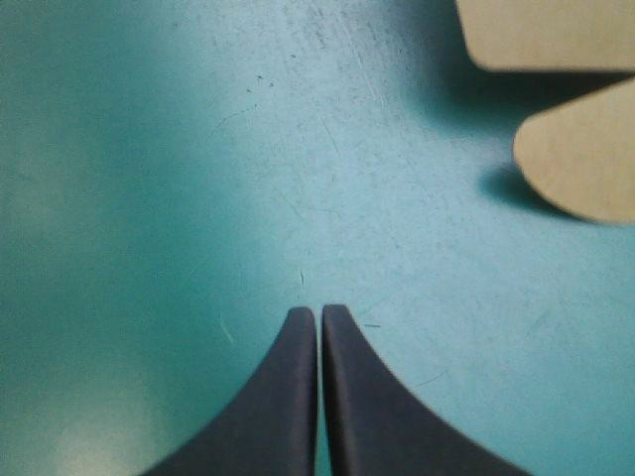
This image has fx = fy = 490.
The spot at pixel 165,142 is at a depth of 32.9 cm.
Comparing the spot at pixel 447,397 and the spot at pixel 105,108, the more distant object is the spot at pixel 105,108.
The camera is separated from the spot at pixel 52,375 by 28.0 cm.
Relative to the camera, the spot at pixel 402,216 sits at a depth of 31.1 cm.
The camera depth at the spot at pixel 222,323 is 28.9 cm.
